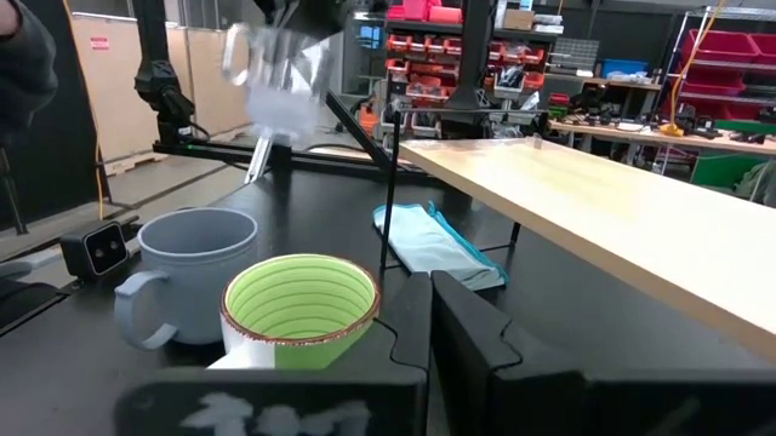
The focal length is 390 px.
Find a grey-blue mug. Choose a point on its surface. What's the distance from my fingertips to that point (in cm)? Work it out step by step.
Where the fingertips would meet: at (427, 286), depth ~ 10.9 cm
Grey-blue mug: at (198, 241), depth ~ 34.6 cm
Ahead = object depth - fingertip depth = 34.6 - 10.9 = 23.7 cm
Right of the fingertips ~ -17.9 cm
Down from the fingertips ~ 0.1 cm
Distance = sqrt(ahead**2 + right**2 + down**2) = sqrt(23.7**2 + (-17.9)**2 + 0.1**2) = 29.7 cm
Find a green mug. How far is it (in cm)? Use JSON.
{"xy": [300, 302], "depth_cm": 26.5}
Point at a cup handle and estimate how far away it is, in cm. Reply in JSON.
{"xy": [130, 288], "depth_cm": 25.6}
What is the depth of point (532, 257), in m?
0.511
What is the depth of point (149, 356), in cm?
31.2
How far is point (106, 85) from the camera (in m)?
2.807
